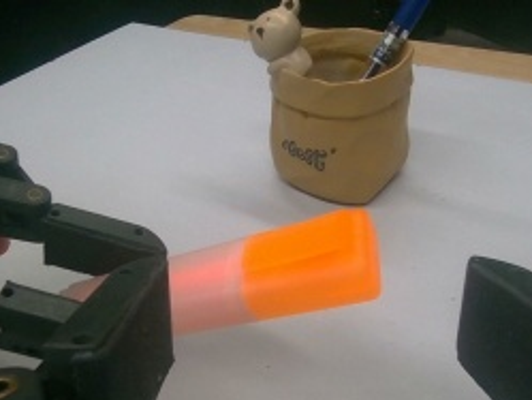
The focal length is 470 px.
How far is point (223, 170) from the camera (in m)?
0.33
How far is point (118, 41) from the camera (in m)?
0.56
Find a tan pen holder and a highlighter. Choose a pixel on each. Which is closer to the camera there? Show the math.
Tan pen holder: pixel (338, 112), depth ≈ 23.5 cm
Highlighter: pixel (300, 268), depth ≈ 12.1 cm
Depths: 12.1 < 23.5
Closer: highlighter
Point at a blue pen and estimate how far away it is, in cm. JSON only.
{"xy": [383, 58], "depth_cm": 24.8}
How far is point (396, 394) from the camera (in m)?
0.19
